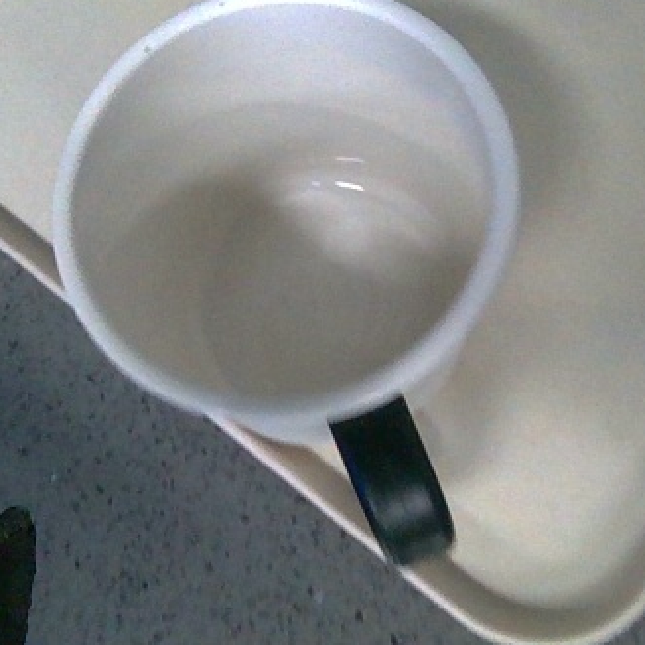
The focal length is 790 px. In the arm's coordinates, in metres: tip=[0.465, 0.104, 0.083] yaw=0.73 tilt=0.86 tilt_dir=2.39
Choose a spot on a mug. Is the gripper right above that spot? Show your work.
Mug: at (288, 186)
Going straight down, the gripper lands at: (368, 586)
Offset right in the image ≈ -0.022 m
Offset up in the image ≈ 0.116 m
Image right, in the arm's axes = (cos(yaw), sin(yaw)) = (cos(0.73), sin(0.73)) = (0.745, 0.667)
Image up, in the arm's axes = (-sin(yaw), cos(yaw)) = (-0.667, 0.745)
Move = offset right × image right + offset up × image up = -0.022 × (0.745, 0.667) + 0.116 × (-0.667, 0.745) = (-0.094, 0.072) m
Target = tip + move = (0.465, 0.104) + (-0.094, 0.072) = (0.371, 0.176) m
Distance to move = √((-0.094)² + 0.072²) = 0.118 m
Lined up (within 0.02 m)? 0.118 ≥ 0.02, so no
